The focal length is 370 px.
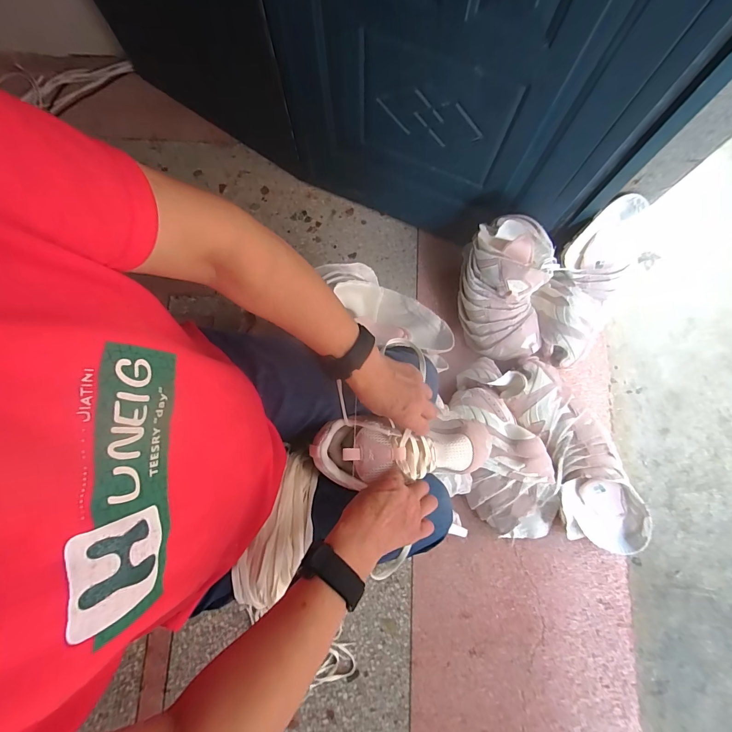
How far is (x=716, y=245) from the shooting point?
119.6 cm

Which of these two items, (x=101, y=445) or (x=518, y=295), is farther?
(x=518, y=295)

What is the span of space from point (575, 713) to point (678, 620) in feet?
1.169

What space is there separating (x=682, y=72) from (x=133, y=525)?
814 mm

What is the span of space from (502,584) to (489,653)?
6.01 inches

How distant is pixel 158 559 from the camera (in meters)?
0.251

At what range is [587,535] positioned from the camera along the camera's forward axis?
85.1cm

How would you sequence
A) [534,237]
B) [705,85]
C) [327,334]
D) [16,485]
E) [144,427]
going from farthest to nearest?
1. [534,237]
2. [705,85]
3. [327,334]
4. [144,427]
5. [16,485]

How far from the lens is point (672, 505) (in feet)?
3.203

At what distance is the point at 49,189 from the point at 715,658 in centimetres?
153.7

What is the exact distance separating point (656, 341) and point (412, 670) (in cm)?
108.3

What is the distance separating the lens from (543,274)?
830mm

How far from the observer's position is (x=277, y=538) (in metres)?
0.435

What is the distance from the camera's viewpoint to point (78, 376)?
0.201 meters

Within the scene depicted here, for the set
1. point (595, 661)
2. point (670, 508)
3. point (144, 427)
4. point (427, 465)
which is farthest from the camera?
point (670, 508)

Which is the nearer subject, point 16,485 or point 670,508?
point 16,485

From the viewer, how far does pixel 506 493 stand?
77.2cm

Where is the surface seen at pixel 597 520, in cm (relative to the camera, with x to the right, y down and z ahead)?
(54.1, 36.1, 85.5)

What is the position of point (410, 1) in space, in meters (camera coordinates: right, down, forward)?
(0.066, -0.536, 0.539)

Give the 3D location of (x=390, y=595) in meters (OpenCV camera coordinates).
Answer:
(0.058, 0.535, 0.856)

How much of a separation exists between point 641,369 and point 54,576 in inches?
49.81

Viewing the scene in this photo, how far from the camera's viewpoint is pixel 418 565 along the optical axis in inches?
34.27
